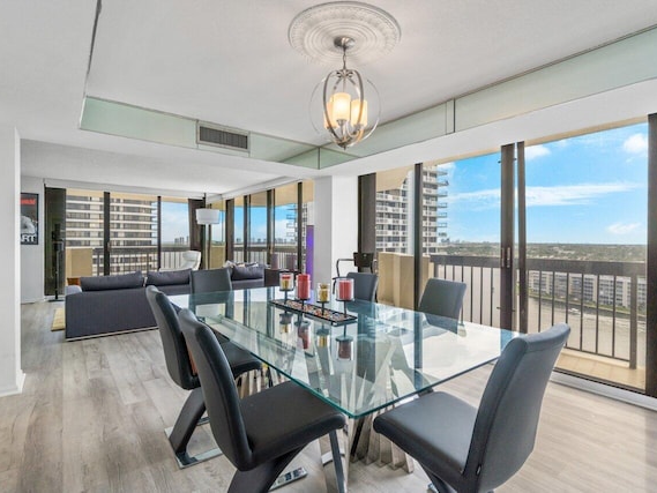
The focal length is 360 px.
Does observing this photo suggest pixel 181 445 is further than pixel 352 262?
No

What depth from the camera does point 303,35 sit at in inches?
80.5

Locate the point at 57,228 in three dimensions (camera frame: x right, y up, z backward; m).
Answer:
(-5.60, 0.38, -7.55)

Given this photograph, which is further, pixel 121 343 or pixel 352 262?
pixel 352 262

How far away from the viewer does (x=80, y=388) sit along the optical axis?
3.01 m

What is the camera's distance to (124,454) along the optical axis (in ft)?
6.86

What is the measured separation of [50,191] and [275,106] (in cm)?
681

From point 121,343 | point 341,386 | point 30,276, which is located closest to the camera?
point 341,386

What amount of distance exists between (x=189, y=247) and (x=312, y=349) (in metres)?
8.86

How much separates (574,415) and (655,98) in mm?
2207

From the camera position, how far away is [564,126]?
2755 millimetres

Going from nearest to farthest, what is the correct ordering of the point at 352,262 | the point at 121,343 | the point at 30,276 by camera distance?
the point at 121,343, the point at 352,262, the point at 30,276

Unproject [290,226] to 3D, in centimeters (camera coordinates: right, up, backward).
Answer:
(-73, 38, -695)

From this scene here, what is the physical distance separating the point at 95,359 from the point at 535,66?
468 cm

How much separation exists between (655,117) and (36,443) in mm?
4760

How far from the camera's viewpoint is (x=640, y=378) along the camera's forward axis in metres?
2.75

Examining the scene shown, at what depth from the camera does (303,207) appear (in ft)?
21.5

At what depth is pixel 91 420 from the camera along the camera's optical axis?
248 centimetres

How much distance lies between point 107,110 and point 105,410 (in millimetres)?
2457

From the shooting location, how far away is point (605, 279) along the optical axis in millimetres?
2977

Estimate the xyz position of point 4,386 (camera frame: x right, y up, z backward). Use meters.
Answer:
(-2.58, -1.11, -2.92)

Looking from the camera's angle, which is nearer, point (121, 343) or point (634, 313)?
point (634, 313)

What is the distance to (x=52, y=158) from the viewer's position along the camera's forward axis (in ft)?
18.5
